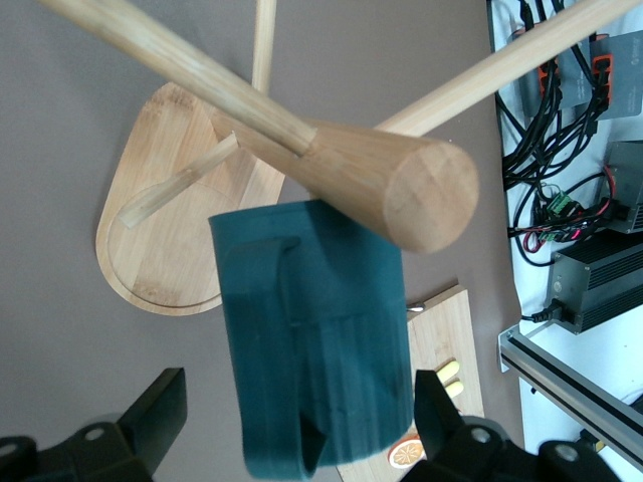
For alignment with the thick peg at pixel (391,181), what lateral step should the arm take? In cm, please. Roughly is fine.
To be in line with the thick peg at pixel (391,181), the fingertips should slide 2cm right.
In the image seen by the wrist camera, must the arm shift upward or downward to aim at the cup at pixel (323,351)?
To be aimed dead at the cup at pixel (323,351), I should move in my camera view up.
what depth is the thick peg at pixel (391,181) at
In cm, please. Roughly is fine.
The thick peg at pixel (391,181) sits 8cm from the camera.
